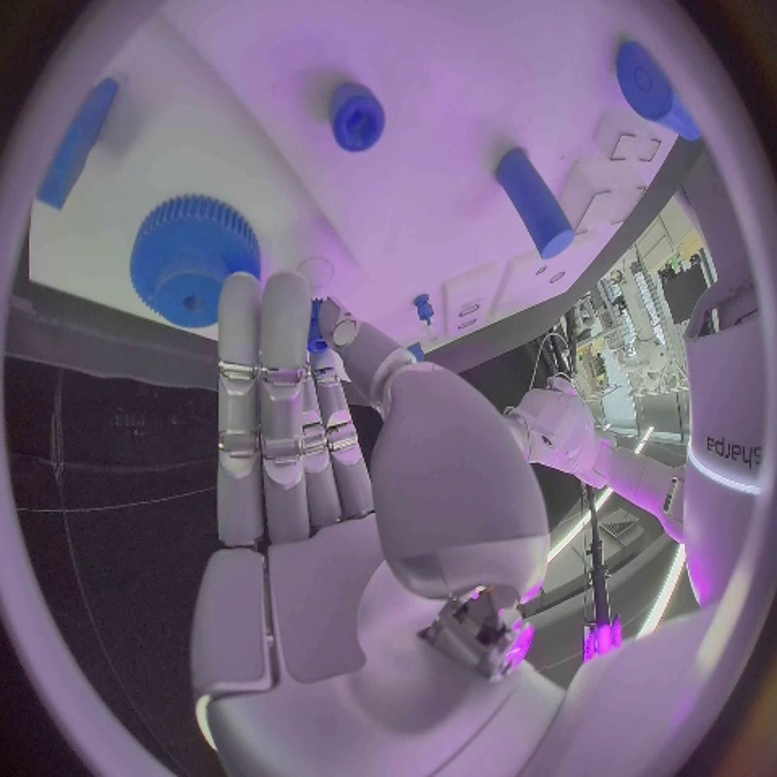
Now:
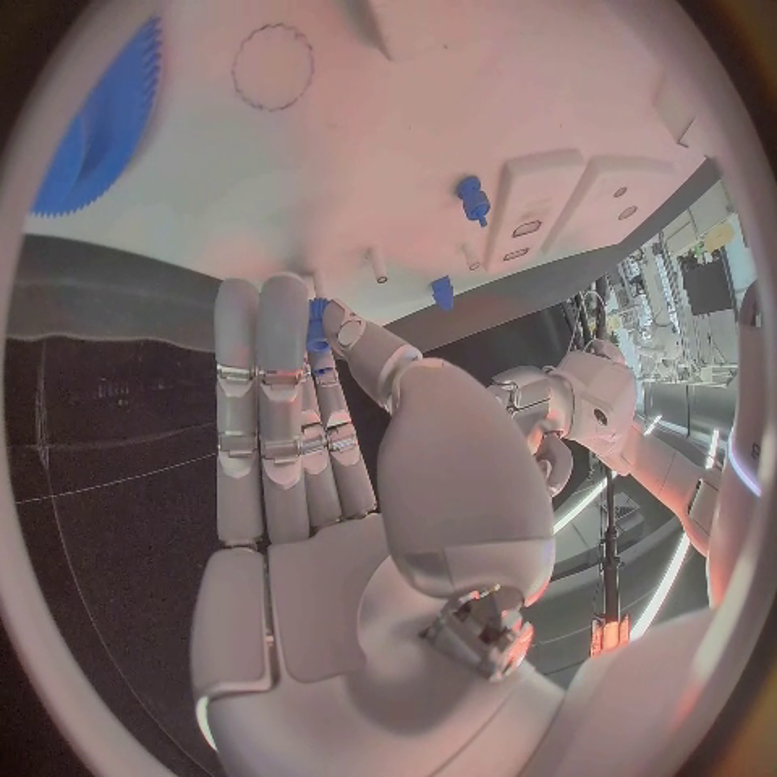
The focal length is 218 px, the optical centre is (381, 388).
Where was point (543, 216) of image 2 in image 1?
[479, 301]
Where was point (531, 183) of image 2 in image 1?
[462, 290]
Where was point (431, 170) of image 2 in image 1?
[396, 297]
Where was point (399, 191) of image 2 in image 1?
[377, 310]
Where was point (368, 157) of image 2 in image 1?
[359, 299]
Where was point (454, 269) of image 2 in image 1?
[421, 339]
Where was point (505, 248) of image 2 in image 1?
[457, 323]
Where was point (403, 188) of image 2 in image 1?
[380, 308]
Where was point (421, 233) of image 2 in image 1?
[394, 325]
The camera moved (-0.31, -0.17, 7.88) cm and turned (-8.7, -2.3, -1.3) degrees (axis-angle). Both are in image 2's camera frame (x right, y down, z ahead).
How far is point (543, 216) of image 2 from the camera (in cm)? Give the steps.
In image 1: (479, 301)
Lens distortion: too large to triangulate
Estimated depth: about 11.2 cm
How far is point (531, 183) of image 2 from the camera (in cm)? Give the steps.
In image 1: (462, 290)
Lens distortion: too large to triangulate
Estimated depth: about 8.4 cm
